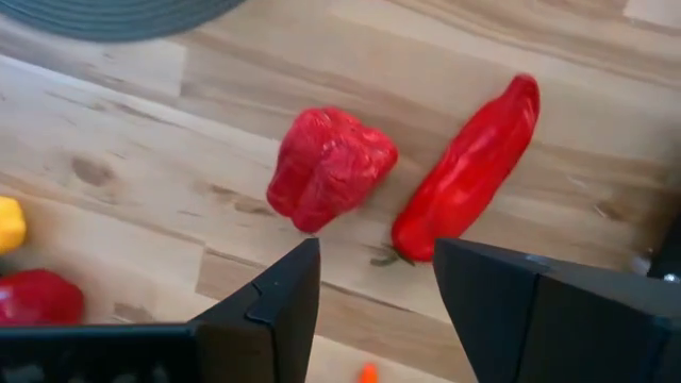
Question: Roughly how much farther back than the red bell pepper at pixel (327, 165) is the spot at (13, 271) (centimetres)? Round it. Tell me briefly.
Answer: Estimated 10 cm.

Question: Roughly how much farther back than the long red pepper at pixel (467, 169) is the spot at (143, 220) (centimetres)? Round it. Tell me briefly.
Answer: Estimated 6 cm.

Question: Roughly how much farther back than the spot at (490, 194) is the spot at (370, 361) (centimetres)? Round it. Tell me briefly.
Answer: Estimated 6 cm.

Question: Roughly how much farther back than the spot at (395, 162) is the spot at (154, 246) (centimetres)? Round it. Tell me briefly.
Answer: Estimated 5 cm.

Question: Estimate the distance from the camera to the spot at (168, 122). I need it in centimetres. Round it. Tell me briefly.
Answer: About 24 cm.

